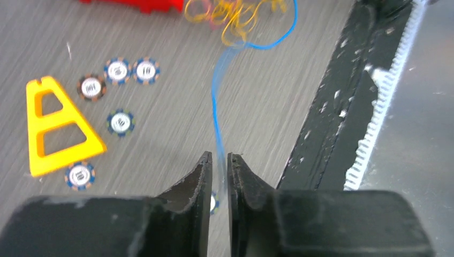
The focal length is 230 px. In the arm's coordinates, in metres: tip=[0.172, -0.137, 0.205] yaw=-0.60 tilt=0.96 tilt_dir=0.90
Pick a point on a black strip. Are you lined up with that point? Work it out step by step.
Black strip: pixel (319, 160)
Going straight down, the gripper lands at: (210, 152)
Error right in the image ≈ 0.177 m
Error up in the image ≈ -0.014 m
Image right, in the arm's axes = (cos(yaw), sin(yaw)) = (cos(-0.60), sin(-0.60)) = (0.825, -0.565)
Image up, in the arm's axes = (-sin(yaw), cos(yaw)) = (0.565, 0.825)
Move = error right × image right + error up × image up = 0.177 × (0.825, -0.565) + (-0.014) × (0.565, 0.825) = (0.138, -0.112) m
New position = tip + move = (0.172, -0.137) + (0.138, -0.112) = (0.310, -0.249) m
Length of the move = √(0.138² + (-0.112)²) = 0.178 m
Lined up (within 0.02 m)? 0.178 ≥ 0.02, so no
